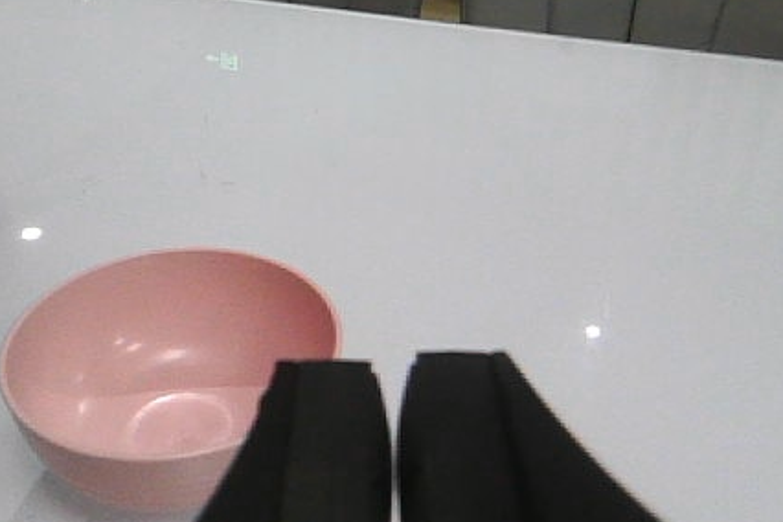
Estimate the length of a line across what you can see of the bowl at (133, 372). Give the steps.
True span ≈ 13.1 cm
Opposite edges: (55, 474), (252, 255)
Span in pixels = sqrt((252 - 55)^2 + (474 - 255)^2) = 295 px
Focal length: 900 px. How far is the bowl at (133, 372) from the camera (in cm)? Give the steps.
Distance from the camera = focal length * true span / span in pixels = 900 * 13.1 / 295 = 40.0 cm
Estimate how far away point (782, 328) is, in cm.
49.5
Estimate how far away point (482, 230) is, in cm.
57.2
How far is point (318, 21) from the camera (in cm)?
92.8
